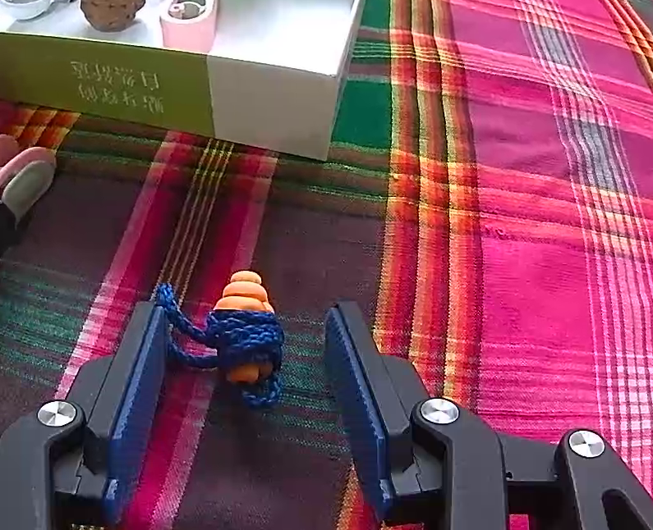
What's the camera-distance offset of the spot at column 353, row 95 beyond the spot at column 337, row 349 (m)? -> 0.067
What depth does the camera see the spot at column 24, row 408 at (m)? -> 0.111
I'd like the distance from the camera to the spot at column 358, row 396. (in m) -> 0.092
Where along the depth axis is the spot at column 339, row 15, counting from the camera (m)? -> 0.207
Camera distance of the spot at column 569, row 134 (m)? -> 0.182
